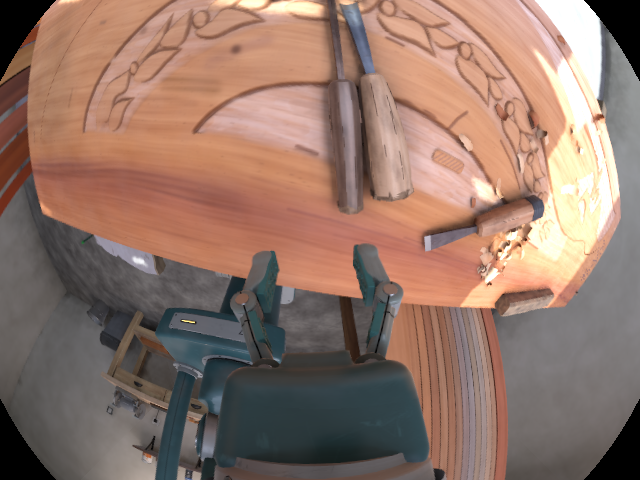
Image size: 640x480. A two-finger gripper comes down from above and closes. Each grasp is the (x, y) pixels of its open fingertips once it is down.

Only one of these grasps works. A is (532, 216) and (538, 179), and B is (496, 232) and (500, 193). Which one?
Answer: B

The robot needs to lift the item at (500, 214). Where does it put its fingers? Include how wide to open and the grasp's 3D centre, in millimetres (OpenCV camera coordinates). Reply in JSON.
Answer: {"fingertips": [[481, 240], [495, 193]], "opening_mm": 74, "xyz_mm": [233, -30, 232]}

